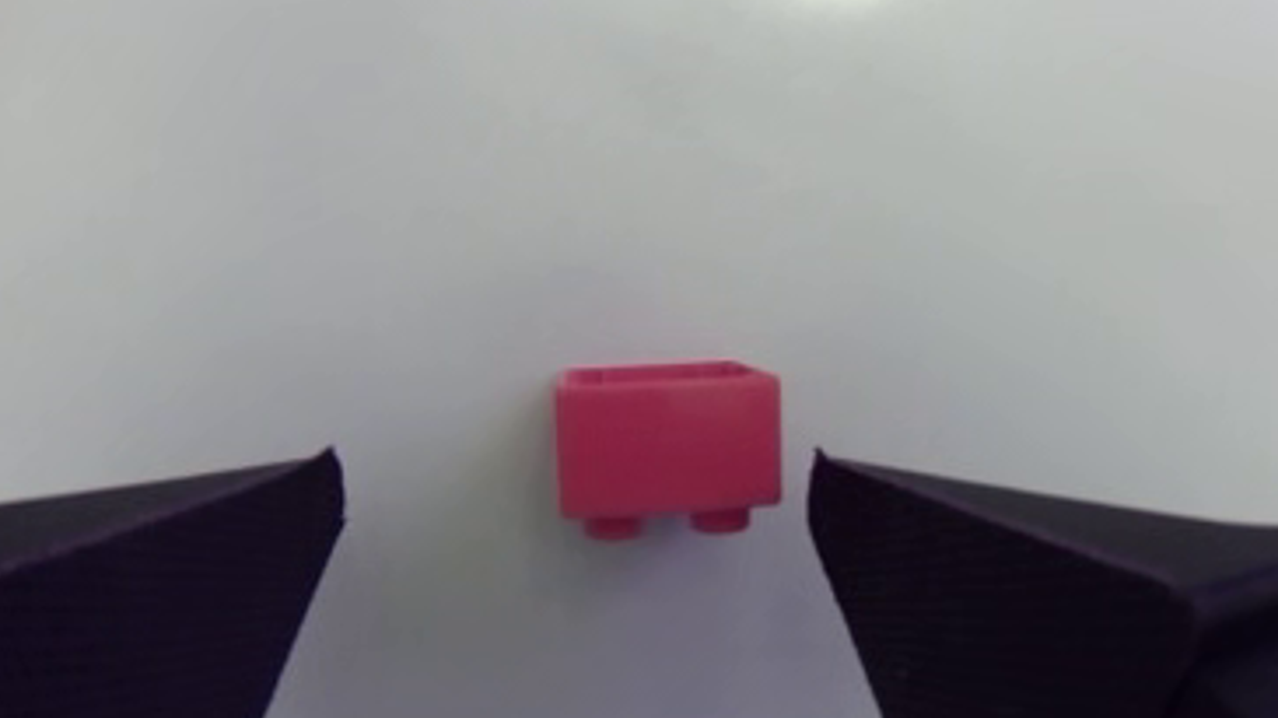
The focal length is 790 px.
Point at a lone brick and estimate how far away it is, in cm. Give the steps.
Pixel: (663, 443)
Endpoints: (553, 455), (781, 446)
Apparent size = sqrt((781 - 553)^2 + (455 - 446)^2) = 228 px
Real size: about 3.2 cm
Depth = focal length * real size / apparent size = 790 * 3.2 / 228 = 11.1 cm
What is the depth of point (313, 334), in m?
0.140
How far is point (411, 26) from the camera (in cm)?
14.2
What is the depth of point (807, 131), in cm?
14.1
